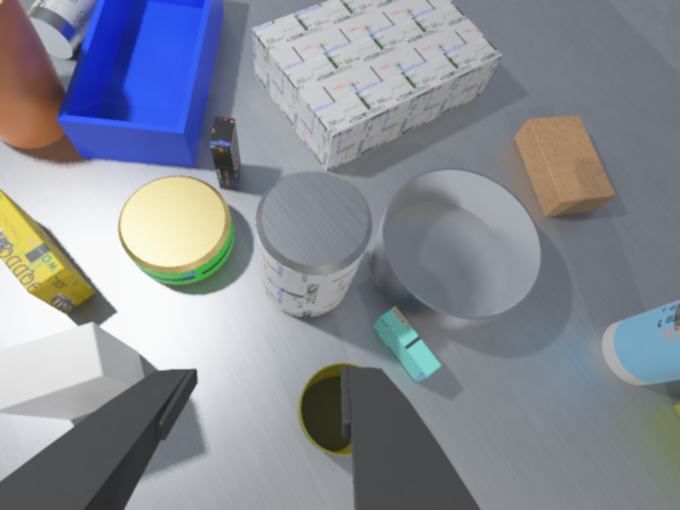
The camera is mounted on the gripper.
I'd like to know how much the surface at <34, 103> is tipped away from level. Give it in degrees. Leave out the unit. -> 85
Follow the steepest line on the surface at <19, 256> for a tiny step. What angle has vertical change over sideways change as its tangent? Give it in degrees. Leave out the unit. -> 0
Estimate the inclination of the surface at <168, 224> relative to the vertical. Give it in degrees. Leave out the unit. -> 90
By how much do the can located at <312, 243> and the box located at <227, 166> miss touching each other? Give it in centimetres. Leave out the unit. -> 6
